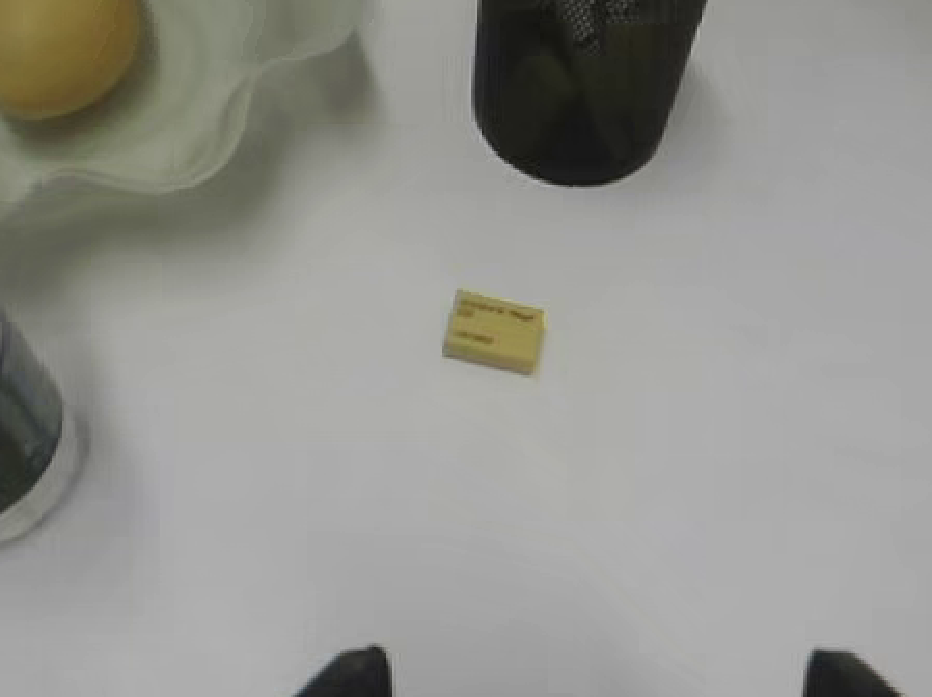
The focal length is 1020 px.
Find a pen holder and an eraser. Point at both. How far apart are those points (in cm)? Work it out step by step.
Pen holder: pixel (584, 75), depth ≈ 33.9 cm
Eraser: pixel (495, 332), depth ≈ 34.3 cm
Gap across the image ≈ 9.0 cm
Depth gap = 34.3 - 33.9 = 0.4 cm
Straight-line distance = sqrt(gap across the image^2 + depth gap^2) = sqrt(9.0^2 + 0.4^2) = 9.0 cm
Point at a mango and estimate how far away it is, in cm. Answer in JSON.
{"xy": [40, 40], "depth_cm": 32.6}
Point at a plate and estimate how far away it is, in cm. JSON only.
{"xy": [189, 135], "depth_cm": 33.8}
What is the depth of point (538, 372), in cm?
35.2
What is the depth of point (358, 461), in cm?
33.0
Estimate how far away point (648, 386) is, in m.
0.356
